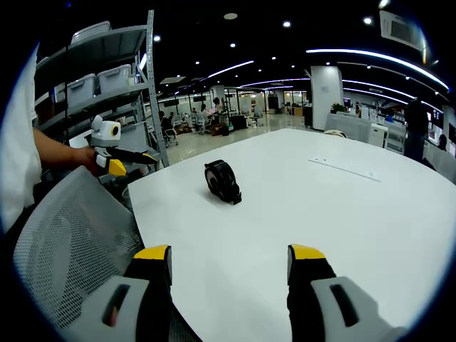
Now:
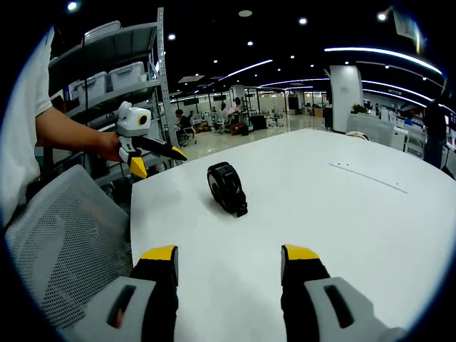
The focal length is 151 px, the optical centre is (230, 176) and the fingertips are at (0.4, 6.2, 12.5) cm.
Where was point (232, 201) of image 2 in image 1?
[229, 192]
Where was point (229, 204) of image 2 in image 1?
[226, 194]
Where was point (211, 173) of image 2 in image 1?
[210, 169]
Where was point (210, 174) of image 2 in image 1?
[209, 170]
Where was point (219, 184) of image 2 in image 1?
[217, 178]
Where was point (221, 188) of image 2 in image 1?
[220, 181]
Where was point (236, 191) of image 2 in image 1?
[231, 183]
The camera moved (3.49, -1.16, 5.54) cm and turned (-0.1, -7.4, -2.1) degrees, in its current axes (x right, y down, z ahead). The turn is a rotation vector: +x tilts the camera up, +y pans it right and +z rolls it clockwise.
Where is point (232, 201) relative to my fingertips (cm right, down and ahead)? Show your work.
Match in image 1: (229, 192)
Lens distortion: small
Corrected for the turn = (229, 192) rotated by (0.1, 7.4, 2.1) degrees = (248, 192)
Shift in x = 248 − 232 = 16 px
Pixels from centre = 248 − 230 = 18 px
Depth = (focal length × move right − pixels from centre × move ahead) ÷ shift = (151 × 3.49 − 18 × 5.54) ÷ 16 = (526.99 − 99.72) ÷ 16 = 427.27 ÷ 16 = 26.7 cm
Right of the camera = (x − centre x) × depth ÷ focal length = (232 − 230) × 26.7 ÷ 151 = 0.4 cm
Down from the camera = (y − centre y) × depth ÷ focal length = (201 − 176) × 26.7 ÷ 151 = 4.4 cm
Offset = (right, down, depth) − fingertips = (0.4, 4.4, 26.7) − (0.4, 6.2, 12.5) = (0.0, -1.8, 14.2) cm
Between the fingers? no
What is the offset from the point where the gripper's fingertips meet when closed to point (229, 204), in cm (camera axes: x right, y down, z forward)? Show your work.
Match in image 1: (226, 194)
Lens distortion: small
Corrected for the turn = (226, 194) rotated by (0.1, 7.4, 2.1) degrees = (245, 194)
Shift in x = 245 − 229 = 16 px
Pixels from centre = 245 − 230 = 15 px
Depth = (focal length × move right − pixels from centre × move ahead) ÷ shift = (151 × 3.49 − 15 × 5.54) ÷ 16 = (526.99 − 83.1) ÷ 16 = 443.89 ÷ 16 = 27.7 cm
Right of the camera = (x − centre x) × depth ÷ focal length = (229 − 230) × 27.7 ÷ 151 = -0.2 cm
Down from the camera = (y − centre y) × depth ÷ focal length = (204 − 176) × 27.7 ÷ 151 = 5.1 cm
Offset = (right, down, depth) − fingertips = (-0.2, 5.1, 27.7) − (0.4, 6.2, 12.5) = (-0.6, -1.1, 15.2) cm
Between the fingers? no
